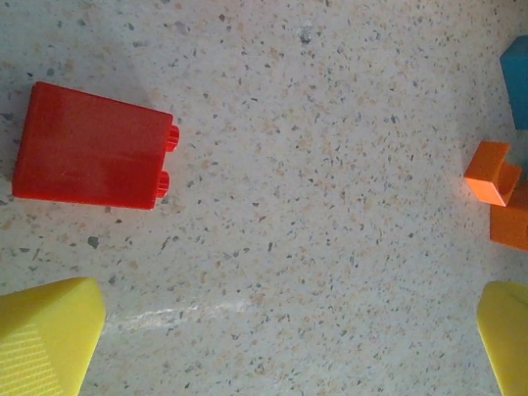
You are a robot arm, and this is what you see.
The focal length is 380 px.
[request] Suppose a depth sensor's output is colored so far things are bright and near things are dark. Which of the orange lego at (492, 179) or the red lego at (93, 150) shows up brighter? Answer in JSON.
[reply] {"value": "the orange lego"}
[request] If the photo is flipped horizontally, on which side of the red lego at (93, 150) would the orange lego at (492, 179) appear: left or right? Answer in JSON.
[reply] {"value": "left"}
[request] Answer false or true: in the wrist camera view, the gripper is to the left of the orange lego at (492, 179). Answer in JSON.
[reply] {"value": "true"}
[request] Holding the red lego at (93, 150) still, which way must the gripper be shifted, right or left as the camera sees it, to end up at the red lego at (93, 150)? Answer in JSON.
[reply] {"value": "left"}
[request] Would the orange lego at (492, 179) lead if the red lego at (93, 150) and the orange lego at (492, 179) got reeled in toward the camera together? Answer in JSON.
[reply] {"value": "no"}
